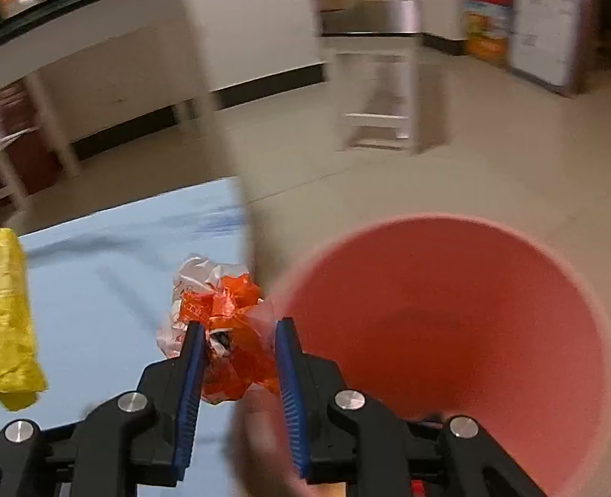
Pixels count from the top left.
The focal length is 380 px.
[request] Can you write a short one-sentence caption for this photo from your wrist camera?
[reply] A robot gripper reaches around a crumpled plastic wrapper beside a large round tub.
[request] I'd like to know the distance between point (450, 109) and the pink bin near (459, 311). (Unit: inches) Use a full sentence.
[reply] distance from point (450, 109) to the pink bin near (459, 311) is roughly 59.5 in
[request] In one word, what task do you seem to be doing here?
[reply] Tidying
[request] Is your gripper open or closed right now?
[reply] Your gripper is open, with a gap between its two fingers.
